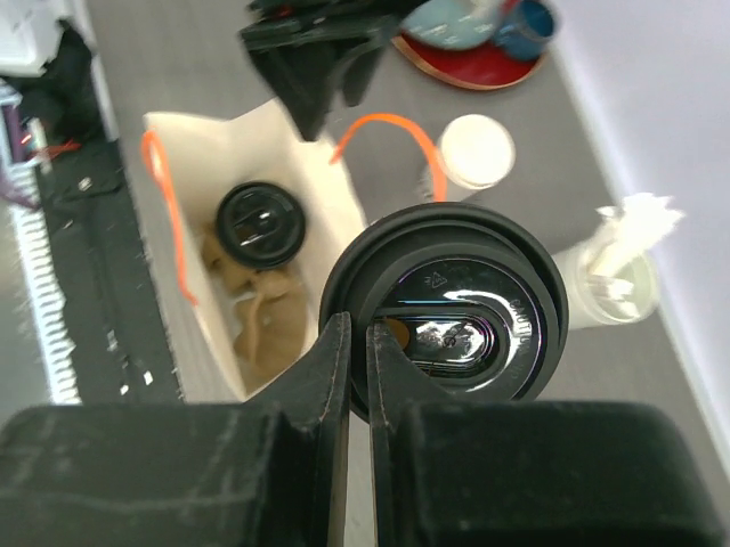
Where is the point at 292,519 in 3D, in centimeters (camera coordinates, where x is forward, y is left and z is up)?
(5.6, 0.9, -3.1)

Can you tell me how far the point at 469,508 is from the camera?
3.2 centimetres

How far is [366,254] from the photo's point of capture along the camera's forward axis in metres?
0.149

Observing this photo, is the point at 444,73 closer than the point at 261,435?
No

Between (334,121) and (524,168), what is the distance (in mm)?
303

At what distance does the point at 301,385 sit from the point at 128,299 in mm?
515

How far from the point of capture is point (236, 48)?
626mm

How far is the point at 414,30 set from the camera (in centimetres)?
67.9

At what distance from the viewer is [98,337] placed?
507 mm

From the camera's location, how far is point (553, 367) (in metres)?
0.148

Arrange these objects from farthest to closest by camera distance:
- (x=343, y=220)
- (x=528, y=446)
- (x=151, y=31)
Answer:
(x=151, y=31) → (x=343, y=220) → (x=528, y=446)

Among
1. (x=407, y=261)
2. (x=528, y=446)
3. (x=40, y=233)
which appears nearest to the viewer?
(x=528, y=446)

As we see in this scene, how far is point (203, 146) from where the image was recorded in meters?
0.340

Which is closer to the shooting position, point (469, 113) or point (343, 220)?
point (343, 220)

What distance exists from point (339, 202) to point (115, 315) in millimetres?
326

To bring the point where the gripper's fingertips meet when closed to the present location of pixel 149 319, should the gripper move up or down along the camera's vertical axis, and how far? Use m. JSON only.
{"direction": "down", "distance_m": 0.037}

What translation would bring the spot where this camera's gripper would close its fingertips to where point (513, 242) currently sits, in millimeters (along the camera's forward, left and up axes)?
(4, -53, 29)

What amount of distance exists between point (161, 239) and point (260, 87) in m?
0.254

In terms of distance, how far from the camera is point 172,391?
515mm

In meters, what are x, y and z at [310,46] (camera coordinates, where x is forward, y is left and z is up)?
(0.262, 0.033, 0.134)

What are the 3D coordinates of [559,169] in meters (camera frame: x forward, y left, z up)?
(0.713, -0.309, 0.167)

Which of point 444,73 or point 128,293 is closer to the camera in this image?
point 128,293

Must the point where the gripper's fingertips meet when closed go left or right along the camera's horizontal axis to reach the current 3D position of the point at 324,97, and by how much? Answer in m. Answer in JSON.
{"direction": "left", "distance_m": 0.025}

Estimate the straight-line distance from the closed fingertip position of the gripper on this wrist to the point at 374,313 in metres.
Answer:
0.010

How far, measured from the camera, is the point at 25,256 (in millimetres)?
507

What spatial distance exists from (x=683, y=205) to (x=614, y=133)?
16.6 centimetres

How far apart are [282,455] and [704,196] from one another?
77.8 centimetres
